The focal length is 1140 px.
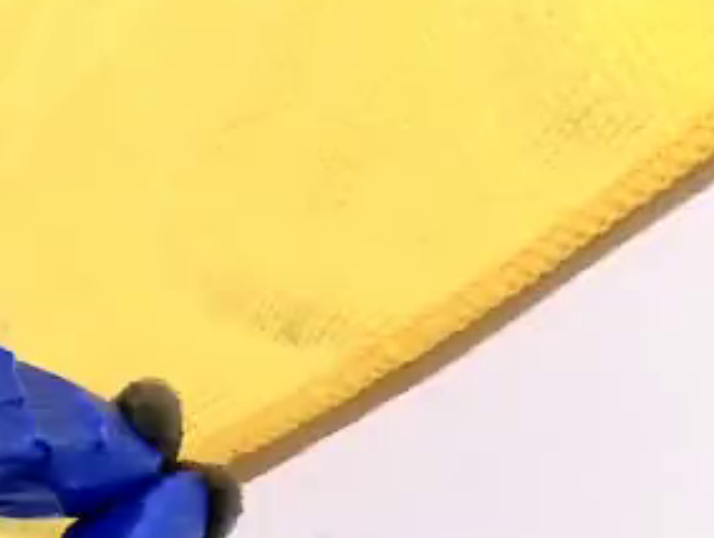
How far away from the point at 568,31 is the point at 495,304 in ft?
0.122

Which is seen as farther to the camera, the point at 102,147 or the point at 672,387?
the point at 102,147

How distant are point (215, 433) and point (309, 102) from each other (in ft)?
0.179

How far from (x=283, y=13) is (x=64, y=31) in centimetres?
7.1

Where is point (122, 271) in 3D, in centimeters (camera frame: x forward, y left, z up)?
(20.1, 4.2, 0.0)

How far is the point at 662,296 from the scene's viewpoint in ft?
0.434

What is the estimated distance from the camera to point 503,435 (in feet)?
0.460

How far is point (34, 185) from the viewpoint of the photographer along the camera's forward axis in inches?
9.13

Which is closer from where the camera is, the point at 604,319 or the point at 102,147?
the point at 604,319

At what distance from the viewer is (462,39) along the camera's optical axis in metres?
0.166

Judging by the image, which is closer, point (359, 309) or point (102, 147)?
point (359, 309)

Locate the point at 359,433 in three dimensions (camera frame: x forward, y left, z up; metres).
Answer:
(0.155, 0.000, -0.022)

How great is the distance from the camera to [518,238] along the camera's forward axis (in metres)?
0.146

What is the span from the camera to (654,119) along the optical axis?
5.50 inches

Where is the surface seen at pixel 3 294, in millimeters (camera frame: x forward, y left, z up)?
(225, 71, -5)

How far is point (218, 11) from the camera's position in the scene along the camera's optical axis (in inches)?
8.22

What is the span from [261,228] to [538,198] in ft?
0.166

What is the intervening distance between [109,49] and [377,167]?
8.6cm

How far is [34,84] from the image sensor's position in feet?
0.806

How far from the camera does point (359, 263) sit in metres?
0.163
